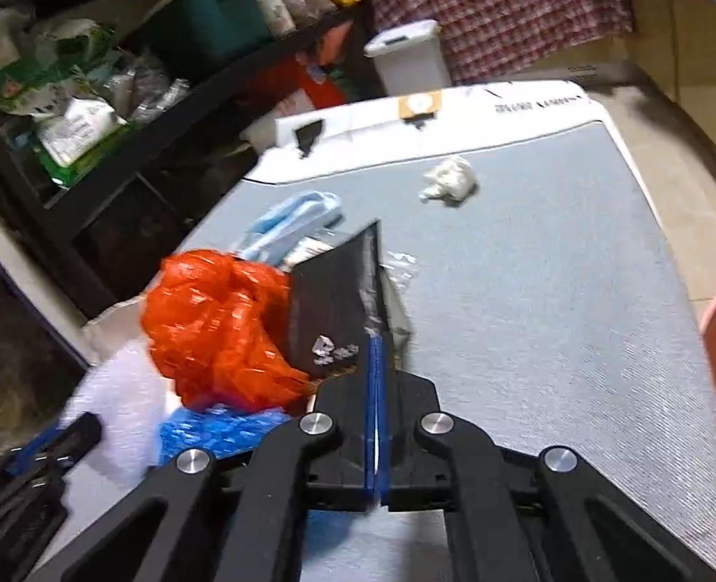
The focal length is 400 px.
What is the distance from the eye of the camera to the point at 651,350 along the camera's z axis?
0.153m

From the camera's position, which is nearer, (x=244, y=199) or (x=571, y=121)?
(x=571, y=121)

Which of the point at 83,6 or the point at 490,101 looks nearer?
the point at 490,101

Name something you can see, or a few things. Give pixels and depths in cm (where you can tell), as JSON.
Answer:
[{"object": "black foil packet", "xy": [339, 305]}, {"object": "red bag", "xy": [214, 325], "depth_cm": 18.1}, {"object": "crumpled white tissue", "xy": [452, 180], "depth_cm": 30.5}]

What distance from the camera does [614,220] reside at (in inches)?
8.65

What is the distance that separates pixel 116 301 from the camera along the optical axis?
1.205 feet

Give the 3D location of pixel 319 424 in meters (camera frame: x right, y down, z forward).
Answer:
(-0.008, 0.029, 0.081)

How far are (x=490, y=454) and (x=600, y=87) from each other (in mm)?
1409

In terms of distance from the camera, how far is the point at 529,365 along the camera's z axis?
18.8 cm

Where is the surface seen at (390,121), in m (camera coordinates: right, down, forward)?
(0.039, -0.209, 0.457)

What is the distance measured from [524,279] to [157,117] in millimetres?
449

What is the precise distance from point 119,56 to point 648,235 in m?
0.645

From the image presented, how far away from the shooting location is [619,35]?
79.8cm

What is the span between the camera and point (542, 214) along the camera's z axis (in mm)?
259

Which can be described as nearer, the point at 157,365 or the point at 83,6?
the point at 157,365

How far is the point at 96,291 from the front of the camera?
0.346 m

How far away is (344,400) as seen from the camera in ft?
0.311

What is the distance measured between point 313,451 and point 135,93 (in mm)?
561
